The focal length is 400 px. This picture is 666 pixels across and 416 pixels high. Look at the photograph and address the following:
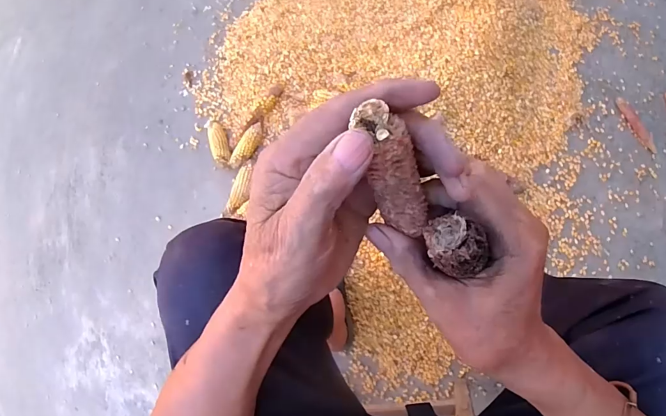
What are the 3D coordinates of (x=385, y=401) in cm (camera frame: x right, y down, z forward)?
(10.3, 39.4, 73.3)

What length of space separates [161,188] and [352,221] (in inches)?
30.83

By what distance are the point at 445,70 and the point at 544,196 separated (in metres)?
0.309

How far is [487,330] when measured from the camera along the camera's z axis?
0.623 ft

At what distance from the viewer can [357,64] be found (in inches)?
30.69

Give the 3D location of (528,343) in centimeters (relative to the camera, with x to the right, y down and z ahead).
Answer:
(11.0, 7.5, 19.4)

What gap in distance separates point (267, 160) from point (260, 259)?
0.154 ft

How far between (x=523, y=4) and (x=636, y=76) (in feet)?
0.971

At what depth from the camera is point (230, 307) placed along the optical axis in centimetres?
22.3

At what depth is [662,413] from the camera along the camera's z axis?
216mm

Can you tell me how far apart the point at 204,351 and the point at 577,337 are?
34.5cm

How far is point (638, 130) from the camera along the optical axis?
24.72 inches

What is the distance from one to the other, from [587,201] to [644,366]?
510 mm

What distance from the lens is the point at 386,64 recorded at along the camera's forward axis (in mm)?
758

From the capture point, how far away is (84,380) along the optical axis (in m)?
0.942

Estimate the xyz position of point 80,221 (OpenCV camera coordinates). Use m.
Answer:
(-0.726, 0.008, 0.958)

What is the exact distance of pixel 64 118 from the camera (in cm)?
101.1

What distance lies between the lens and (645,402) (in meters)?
0.227
